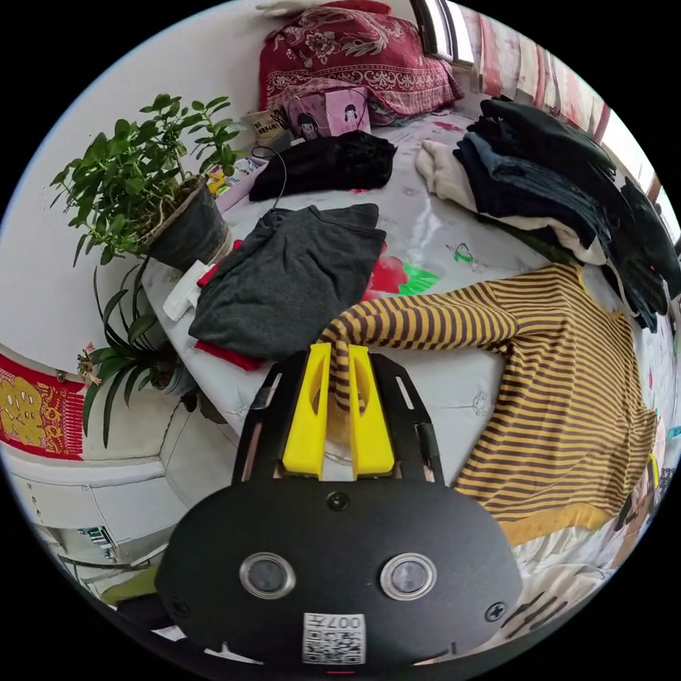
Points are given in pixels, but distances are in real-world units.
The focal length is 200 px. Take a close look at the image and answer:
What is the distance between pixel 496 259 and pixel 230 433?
5.499 ft

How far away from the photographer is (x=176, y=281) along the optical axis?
423mm

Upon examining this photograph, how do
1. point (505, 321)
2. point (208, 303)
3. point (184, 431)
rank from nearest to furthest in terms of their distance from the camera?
point (505, 321), point (208, 303), point (184, 431)

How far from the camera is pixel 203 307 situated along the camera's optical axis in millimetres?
307

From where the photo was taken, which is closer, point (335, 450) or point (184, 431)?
point (335, 450)

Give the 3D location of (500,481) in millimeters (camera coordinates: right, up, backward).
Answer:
(245, -212, -206)

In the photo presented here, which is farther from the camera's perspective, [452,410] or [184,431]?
[184,431]

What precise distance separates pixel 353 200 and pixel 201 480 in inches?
80.64

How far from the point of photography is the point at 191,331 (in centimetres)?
30.7

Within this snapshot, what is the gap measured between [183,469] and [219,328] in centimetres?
191.6

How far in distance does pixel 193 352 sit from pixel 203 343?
2.35 inches

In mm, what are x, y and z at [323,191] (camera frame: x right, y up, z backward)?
(-53, 395, -422)

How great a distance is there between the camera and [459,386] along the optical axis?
270 millimetres

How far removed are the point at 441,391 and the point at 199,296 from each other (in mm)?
462

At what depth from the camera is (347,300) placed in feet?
1.026

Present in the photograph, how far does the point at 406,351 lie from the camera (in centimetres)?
29.5

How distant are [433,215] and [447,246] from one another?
9.6 centimetres

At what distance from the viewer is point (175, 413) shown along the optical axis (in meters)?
1.373

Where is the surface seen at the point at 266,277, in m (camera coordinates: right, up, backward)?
(-0.130, 0.115, -0.310)

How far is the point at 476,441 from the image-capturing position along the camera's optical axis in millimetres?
242

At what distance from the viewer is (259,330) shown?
0.906 ft

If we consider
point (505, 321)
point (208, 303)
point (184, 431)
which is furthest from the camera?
point (184, 431)
